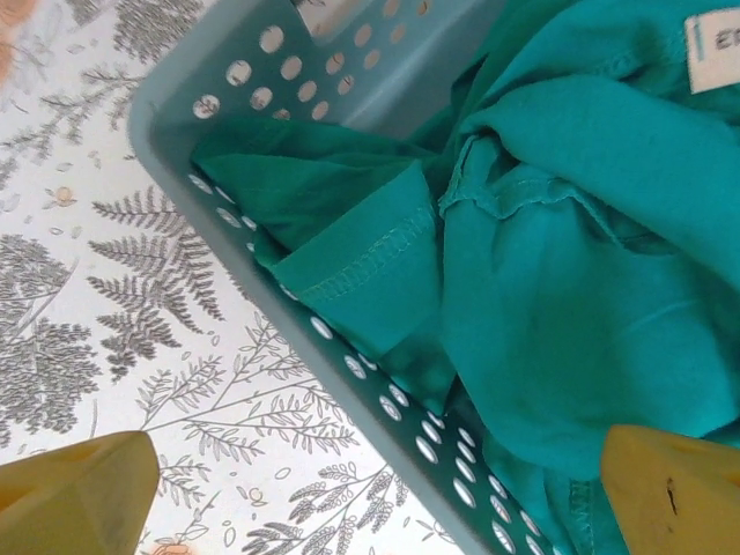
Query: Depth check: is the basket at (376, 74) closer to or farther from the camera than the cloth at (548, 259) is? Answer closer or farther.
Result: farther
Query: For the gripper to line itself up with the cloth at (548, 259), does it need to move left or right?
Result: right
Query: Toward the cloth at (548, 259): must the basket at (376, 74) shift left or right in the frame?
Result: right
Query: If the gripper has to get closer to the cloth at (548, 259), which way should it move vertically in the image, down or up?
Result: up
Query: which way does the basket at (376, 74) move in the image to get to the cloth at (548, 259), up or down?
Result: down
